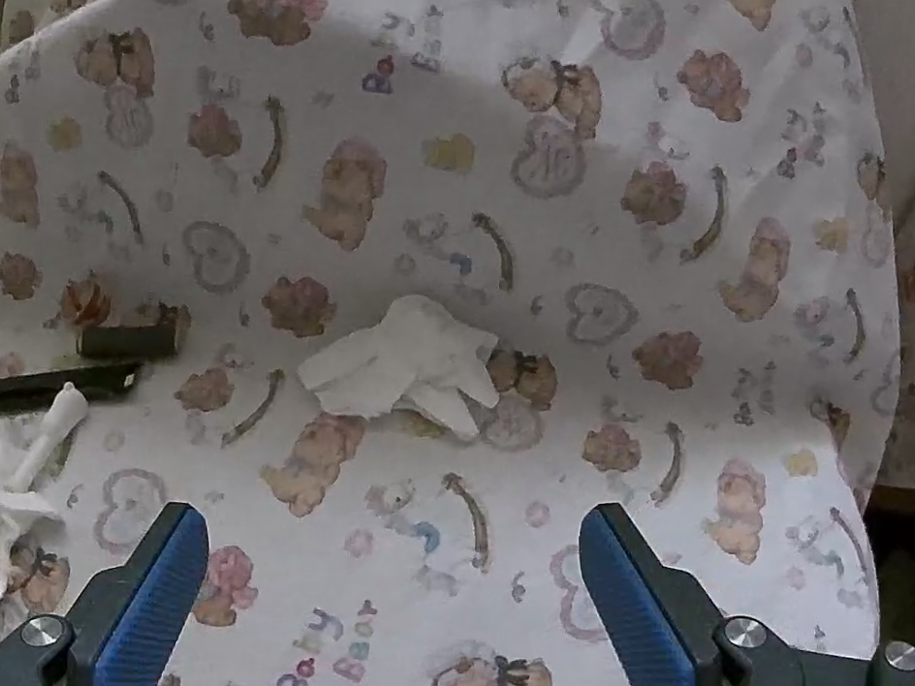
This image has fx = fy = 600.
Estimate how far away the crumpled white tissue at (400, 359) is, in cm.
24.5
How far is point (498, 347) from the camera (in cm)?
25.5
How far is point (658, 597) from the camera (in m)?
0.079
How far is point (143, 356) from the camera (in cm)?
24.9
